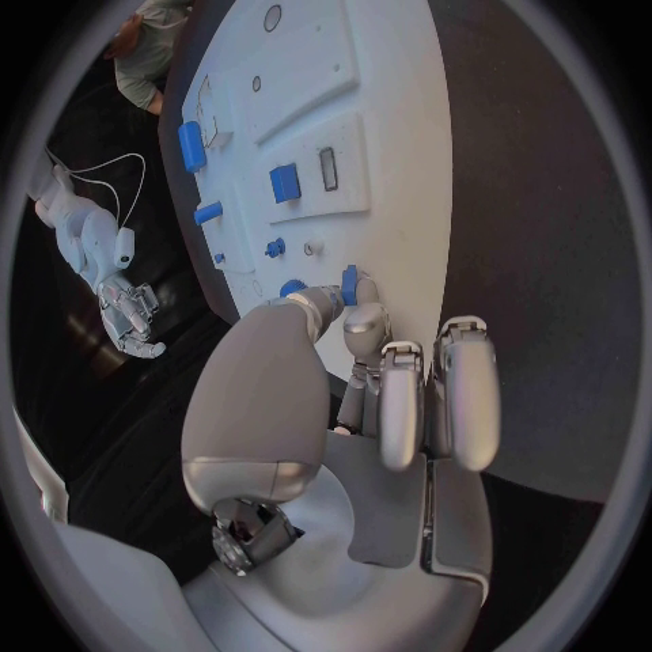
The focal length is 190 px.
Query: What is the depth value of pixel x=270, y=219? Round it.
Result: Roughly 0.17 meters.
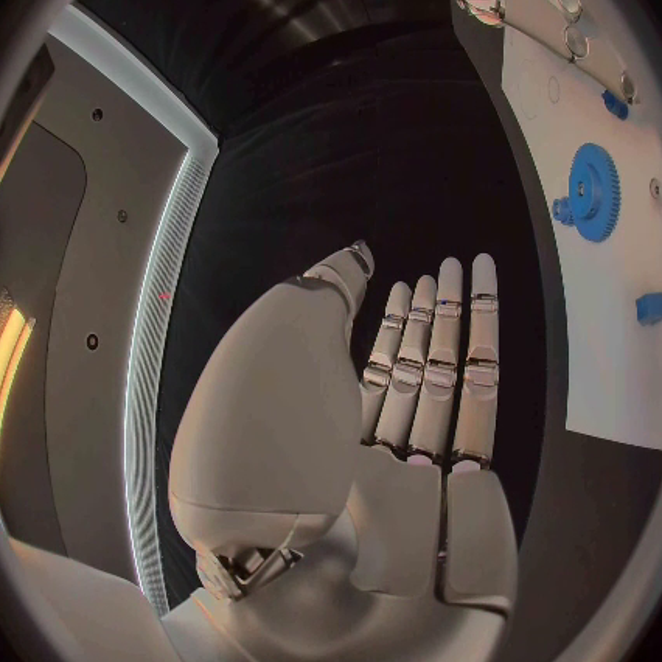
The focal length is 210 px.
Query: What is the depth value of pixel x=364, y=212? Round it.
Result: Roughly 0.65 meters.
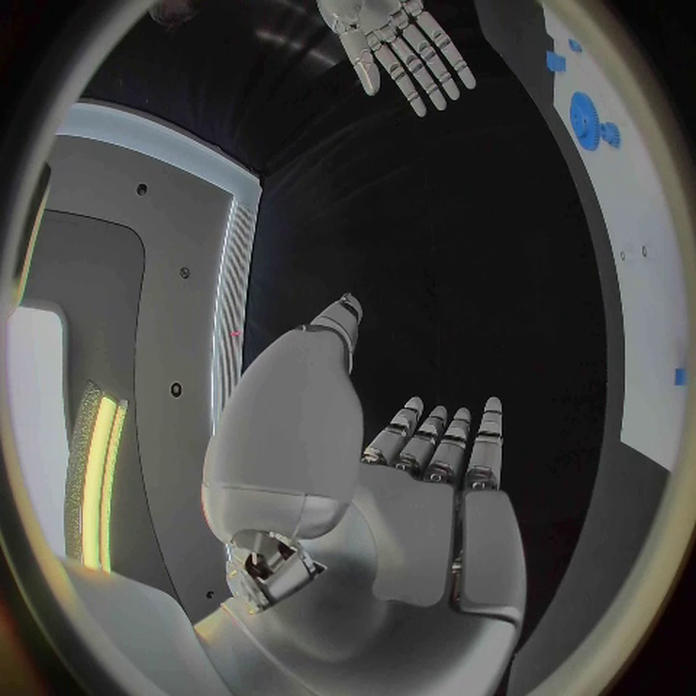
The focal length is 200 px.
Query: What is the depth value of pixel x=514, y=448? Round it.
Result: Roughly 0.38 meters.
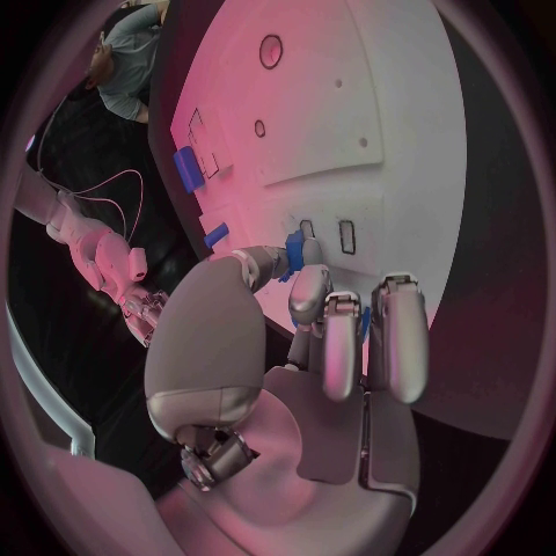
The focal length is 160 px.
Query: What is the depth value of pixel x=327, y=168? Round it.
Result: Roughly 0.09 meters.
